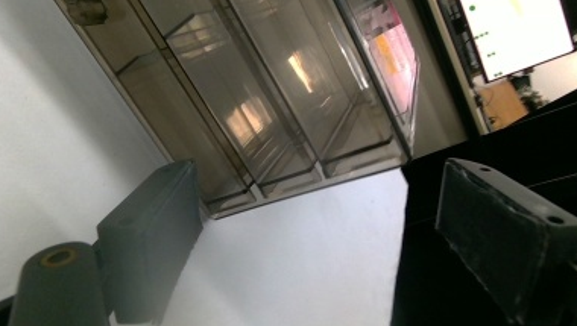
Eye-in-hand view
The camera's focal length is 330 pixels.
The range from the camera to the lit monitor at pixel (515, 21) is 1311 millimetres.
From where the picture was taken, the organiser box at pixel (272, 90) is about 122 millimetres away.
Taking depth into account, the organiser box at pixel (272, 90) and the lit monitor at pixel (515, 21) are 1601 millimetres apart.
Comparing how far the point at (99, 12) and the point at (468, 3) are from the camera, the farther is the point at (468, 3).
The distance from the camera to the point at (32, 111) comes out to 118 millimetres.
